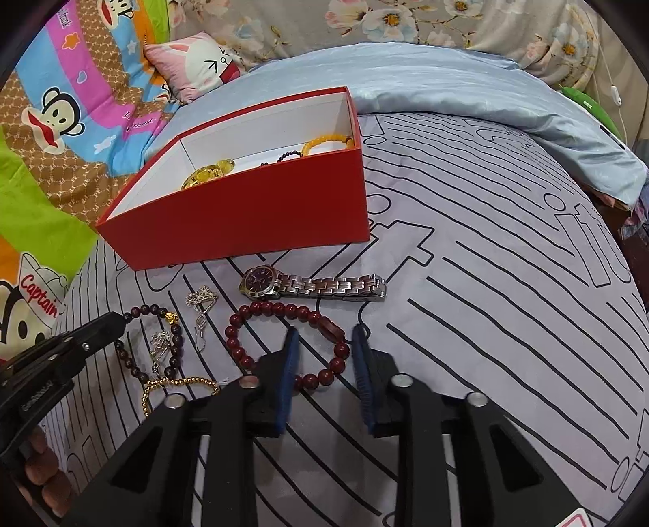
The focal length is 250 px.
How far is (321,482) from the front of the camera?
0.283 ft

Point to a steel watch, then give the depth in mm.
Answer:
(316,283), 147 mm

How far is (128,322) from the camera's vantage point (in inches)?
5.88

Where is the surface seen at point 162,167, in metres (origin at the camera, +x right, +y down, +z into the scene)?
(-0.197, -0.127, 0.237)

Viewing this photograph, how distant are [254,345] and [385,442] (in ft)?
0.29

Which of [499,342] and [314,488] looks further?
[499,342]

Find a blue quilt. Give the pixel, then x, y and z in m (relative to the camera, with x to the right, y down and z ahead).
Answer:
(486,93), at (0.278, -0.310, 0.281)

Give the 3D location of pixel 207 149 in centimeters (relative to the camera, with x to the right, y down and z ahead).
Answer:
(-15.8, -16.4, 27.8)

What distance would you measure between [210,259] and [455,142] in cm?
27.8

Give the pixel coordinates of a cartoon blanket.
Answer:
(61,113)

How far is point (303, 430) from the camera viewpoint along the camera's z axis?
0.10 metres

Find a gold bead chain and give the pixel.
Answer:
(182, 382)

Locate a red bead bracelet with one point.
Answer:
(243, 325)

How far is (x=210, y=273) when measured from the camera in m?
0.17

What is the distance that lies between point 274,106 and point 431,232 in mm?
224

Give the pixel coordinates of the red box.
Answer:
(243, 218)

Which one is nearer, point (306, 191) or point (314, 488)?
point (314, 488)

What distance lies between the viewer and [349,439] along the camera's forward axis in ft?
0.32

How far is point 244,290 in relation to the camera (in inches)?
6.05

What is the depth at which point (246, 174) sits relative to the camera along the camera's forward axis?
120 millimetres

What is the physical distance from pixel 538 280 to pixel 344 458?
0.504ft

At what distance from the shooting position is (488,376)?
3.88 inches

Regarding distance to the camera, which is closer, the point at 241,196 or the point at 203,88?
the point at 241,196
